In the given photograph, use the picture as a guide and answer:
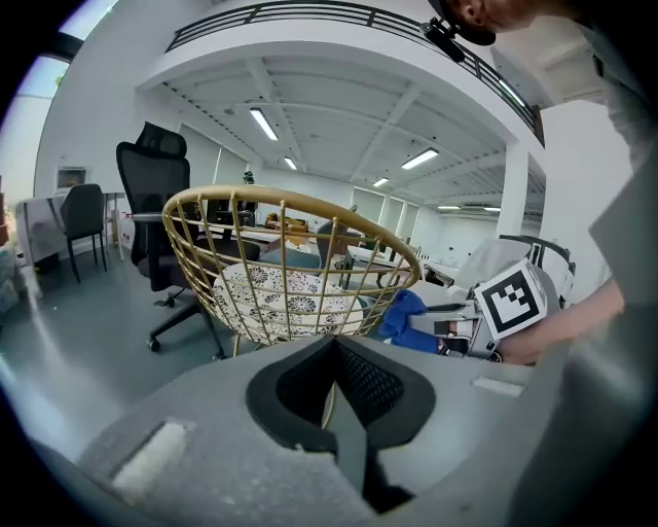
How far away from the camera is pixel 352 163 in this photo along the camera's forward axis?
14.042 ft

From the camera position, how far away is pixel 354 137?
2.820 metres

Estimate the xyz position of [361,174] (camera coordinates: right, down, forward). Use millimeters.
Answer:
(1033, -2894, 4762)

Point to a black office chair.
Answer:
(153, 196)

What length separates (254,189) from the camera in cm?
10.4

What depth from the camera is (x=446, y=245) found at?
507.6cm

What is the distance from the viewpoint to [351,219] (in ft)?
0.401

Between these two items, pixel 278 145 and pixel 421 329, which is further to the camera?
pixel 278 145

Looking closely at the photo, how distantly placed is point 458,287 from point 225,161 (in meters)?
5.592

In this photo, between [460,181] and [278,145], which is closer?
[460,181]

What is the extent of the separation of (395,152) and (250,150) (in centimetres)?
456.9

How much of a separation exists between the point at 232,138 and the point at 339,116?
3235 millimetres

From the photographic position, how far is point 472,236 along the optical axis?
176.87 inches

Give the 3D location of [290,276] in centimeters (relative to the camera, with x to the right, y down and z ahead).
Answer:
(-15.8, 6.1, 60.3)

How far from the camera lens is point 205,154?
2765 millimetres

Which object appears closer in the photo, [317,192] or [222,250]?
[222,250]

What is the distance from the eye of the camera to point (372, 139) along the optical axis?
106.74 inches

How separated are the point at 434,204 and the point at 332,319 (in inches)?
247.00
